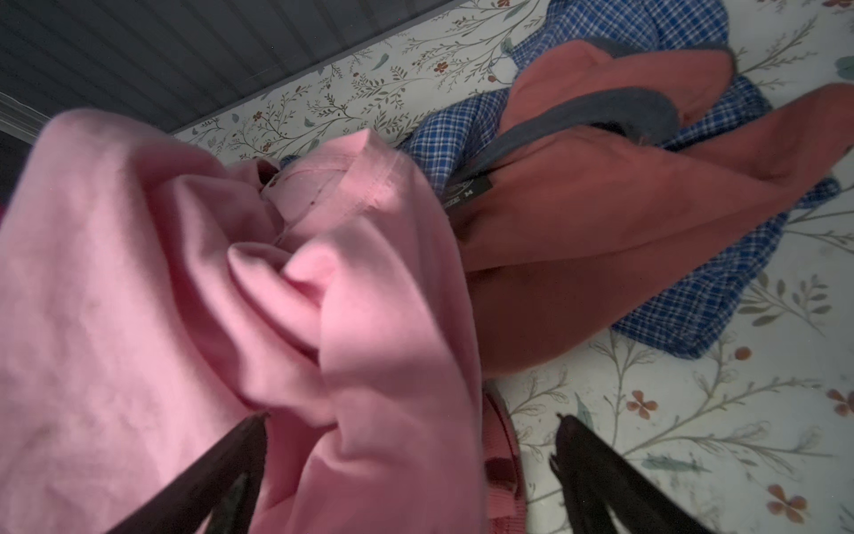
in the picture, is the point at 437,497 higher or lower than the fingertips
lower
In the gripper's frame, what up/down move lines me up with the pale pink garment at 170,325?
2.2 cm up
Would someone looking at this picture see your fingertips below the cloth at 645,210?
yes
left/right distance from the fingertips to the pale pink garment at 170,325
8.1 cm to the left
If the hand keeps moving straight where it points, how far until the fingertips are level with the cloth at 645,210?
7.6 cm
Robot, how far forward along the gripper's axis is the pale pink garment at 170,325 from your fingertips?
2.2 cm
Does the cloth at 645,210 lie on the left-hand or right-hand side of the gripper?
right
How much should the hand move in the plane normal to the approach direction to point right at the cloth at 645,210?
11.4 cm to the right / 4.3 cm up
